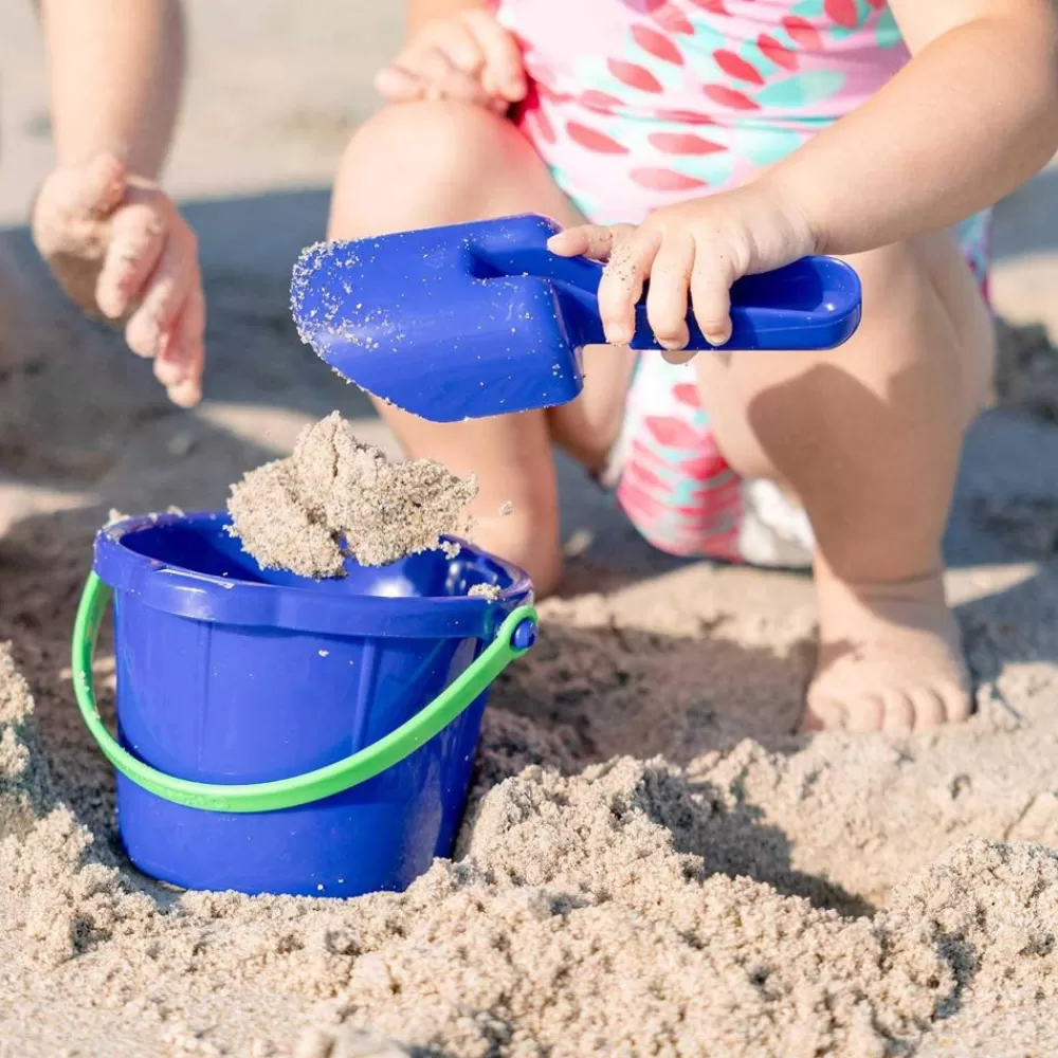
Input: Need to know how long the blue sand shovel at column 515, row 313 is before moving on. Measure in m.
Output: 0.21 m.
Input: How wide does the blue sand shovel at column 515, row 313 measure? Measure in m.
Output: 0.07 m.
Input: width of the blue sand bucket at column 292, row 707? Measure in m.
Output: 0.15 m.
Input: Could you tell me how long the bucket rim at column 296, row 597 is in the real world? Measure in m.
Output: 0.16 m.
